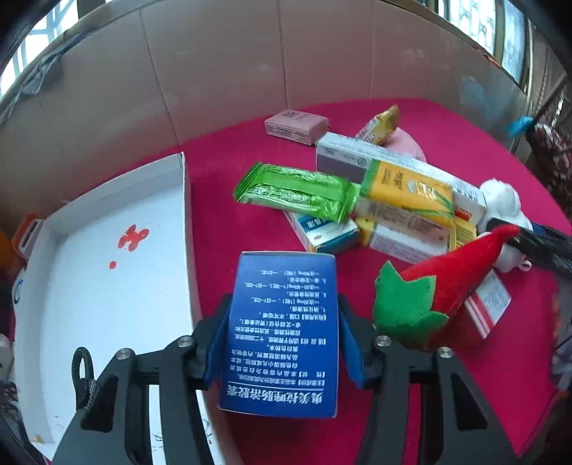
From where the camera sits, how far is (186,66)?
0.213m

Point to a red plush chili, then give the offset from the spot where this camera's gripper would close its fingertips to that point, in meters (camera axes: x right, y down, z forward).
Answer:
[447,283], offset (0.088, -0.012, -0.038)

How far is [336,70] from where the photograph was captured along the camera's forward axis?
11.79 inches

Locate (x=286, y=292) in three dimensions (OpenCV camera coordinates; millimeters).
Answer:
(2, 23, 97)

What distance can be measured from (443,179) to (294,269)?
0.507 feet

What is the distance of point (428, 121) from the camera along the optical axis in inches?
12.17

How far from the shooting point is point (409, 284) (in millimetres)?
101

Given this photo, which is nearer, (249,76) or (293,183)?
(293,183)

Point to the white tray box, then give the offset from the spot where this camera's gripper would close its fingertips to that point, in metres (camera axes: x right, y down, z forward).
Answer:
(108, 285), offset (-0.163, 0.007, 0.023)

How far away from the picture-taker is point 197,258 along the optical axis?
0.561 feet

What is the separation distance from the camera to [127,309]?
14.1 cm

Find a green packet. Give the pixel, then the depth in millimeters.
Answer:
[296, 191], 156 millimeters

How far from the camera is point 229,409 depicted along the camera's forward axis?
0.224 ft

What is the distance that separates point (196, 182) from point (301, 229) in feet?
0.486

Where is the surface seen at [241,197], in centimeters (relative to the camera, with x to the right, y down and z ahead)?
(-3.2, -3.4, 16.6)

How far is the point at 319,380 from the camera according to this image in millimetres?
75

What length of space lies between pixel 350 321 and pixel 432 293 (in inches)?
1.83

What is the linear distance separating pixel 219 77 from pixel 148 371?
34.6cm

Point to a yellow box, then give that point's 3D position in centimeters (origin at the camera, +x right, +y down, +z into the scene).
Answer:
(404, 190), at (8.2, -3.4, 13.0)

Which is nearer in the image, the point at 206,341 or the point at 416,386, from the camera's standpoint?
the point at 206,341

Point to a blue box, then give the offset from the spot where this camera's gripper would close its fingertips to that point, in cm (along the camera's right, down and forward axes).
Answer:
(286, 285), offset (0.2, -1.4, -3.2)

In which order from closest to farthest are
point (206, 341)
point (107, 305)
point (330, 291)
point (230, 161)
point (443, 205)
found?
point (206, 341), point (330, 291), point (443, 205), point (107, 305), point (230, 161)

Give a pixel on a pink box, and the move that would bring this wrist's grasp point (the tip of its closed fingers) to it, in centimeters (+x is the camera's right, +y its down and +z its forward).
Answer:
(296,123), offset (1.7, -17.7, 11.0)
